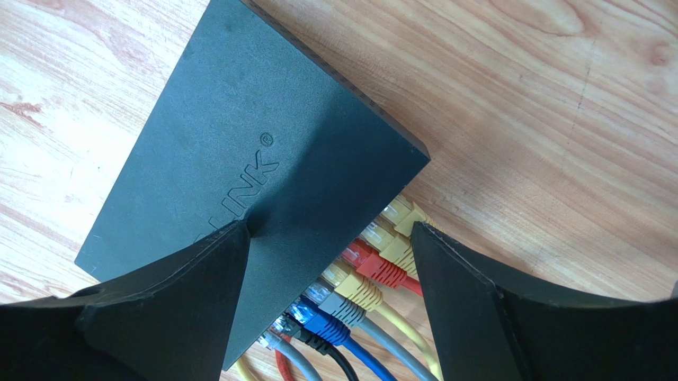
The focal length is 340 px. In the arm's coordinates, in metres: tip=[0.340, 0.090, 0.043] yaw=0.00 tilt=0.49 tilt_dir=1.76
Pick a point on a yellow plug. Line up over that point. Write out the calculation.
Yellow plug: at (380, 236)
Going straight down, the gripper lands at: (333, 228)
Error right in the picture ≈ 0.020 m
Error up in the picture ≈ -0.008 m
Picture right, in the arm's axes = (cos(yaw), sin(yaw)) = (cos(0.00), sin(0.00)) = (1.000, 0.000)
Picture up, in the arm's axes = (-sin(yaw), cos(yaw)) = (0.000, 1.000)
Move = error right × picture right + error up × picture up = 0.020 × (1.000, 0.000) + (-0.008) × (0.000, 1.000) = (0.020, -0.008) m
Target = tip + move = (0.340, 0.090) + (0.020, -0.008) = (0.360, 0.082) m
Length of the move = √(0.020² + (-0.008)²) = 0.022 m
Lined up before the move (within 0.02 m)? 0.022 ≥ 0.02, so no
